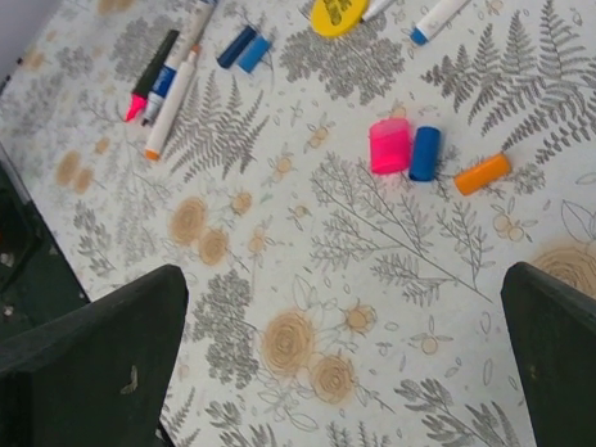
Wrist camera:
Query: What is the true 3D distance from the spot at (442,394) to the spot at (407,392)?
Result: 0.8 inches.
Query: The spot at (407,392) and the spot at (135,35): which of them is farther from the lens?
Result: The spot at (135,35).
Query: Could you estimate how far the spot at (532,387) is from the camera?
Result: 4.9 inches.
